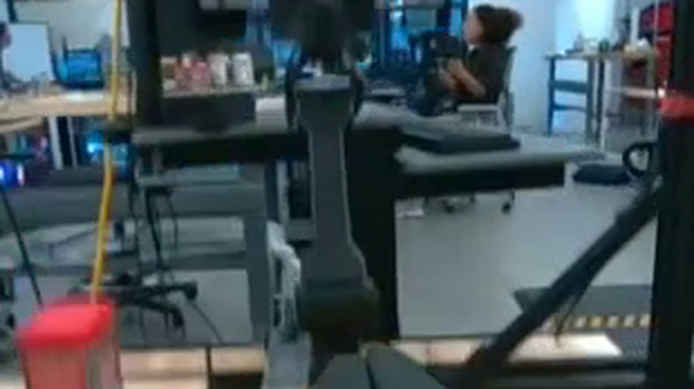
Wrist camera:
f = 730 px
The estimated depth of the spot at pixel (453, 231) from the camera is 13 ft.
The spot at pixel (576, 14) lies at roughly 17 ft from the camera.
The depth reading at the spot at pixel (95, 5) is 15 ft.
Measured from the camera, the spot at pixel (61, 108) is 8 ft away.
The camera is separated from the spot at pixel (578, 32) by 17 ft.
